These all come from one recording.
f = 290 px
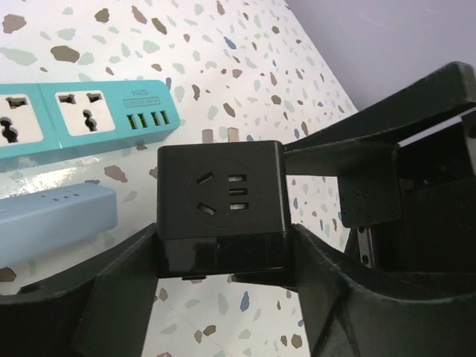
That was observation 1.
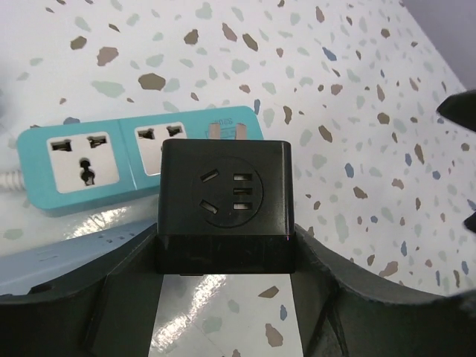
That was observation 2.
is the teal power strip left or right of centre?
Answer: Left.
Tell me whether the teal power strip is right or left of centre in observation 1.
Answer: Left.
